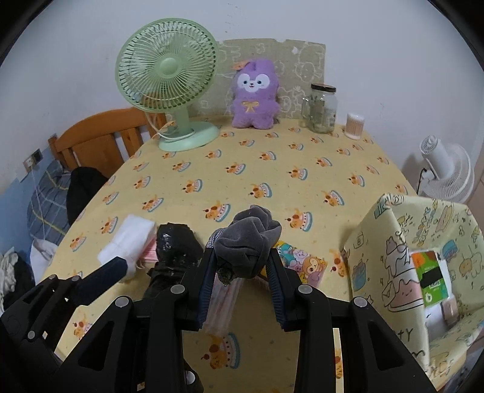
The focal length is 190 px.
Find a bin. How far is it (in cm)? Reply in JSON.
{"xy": [390, 257], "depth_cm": 10.1}
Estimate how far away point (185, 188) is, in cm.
31.0
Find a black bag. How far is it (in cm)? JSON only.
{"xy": [175, 251], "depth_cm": 17.6}
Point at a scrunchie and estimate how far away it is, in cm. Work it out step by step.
Location: (251, 239)
Edges: (225, 227), (264, 265)
Size in pixels = √((264 - 225)² + (265 - 227)²) = 54 px
Actual size ≈ 3.2 cm
Depth = focal length × actual size / size in pixels = 190 × 3.2 / 54 = 11.3 cm
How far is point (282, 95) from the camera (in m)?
0.506
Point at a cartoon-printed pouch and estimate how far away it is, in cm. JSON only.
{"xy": [302, 260], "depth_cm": 17.3}
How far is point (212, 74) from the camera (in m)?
0.324
